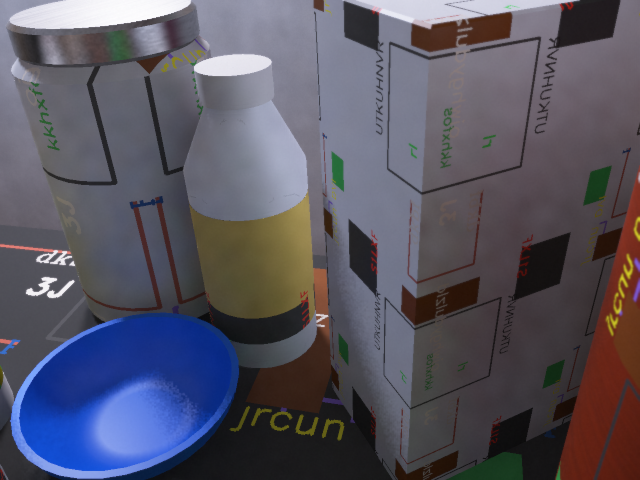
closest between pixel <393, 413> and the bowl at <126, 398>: pixel <393, 413>
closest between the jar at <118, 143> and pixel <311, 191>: jar at <118, 143>
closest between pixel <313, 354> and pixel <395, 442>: pixel <395, 442>
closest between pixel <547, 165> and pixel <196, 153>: pixel <547, 165>
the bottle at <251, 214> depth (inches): 9.2
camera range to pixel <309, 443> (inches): 9.4
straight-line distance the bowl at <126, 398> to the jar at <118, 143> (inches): 4.4
